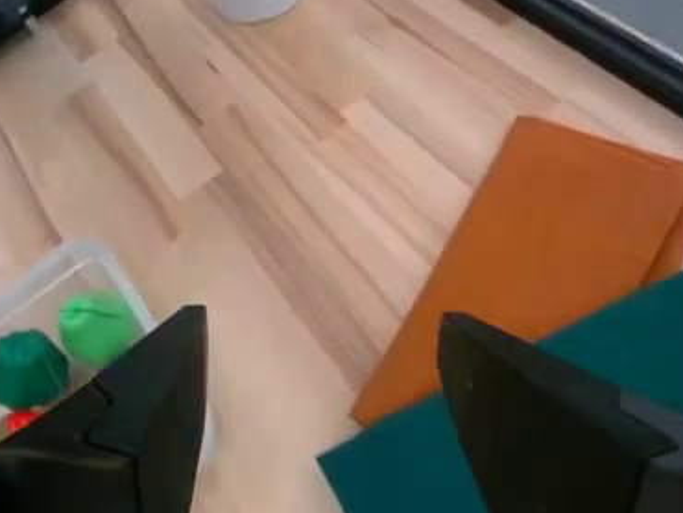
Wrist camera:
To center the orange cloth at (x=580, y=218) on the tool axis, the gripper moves 183 millimetres to the right and 62 millimetres down.
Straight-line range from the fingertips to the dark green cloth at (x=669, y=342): 288 millimetres.
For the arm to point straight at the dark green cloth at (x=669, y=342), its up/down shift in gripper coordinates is 106 millimetres down.
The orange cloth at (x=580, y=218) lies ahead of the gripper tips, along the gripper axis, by 248 millimetres.
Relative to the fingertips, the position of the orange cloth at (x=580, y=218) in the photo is higher.
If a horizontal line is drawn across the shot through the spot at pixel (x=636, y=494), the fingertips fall above it.
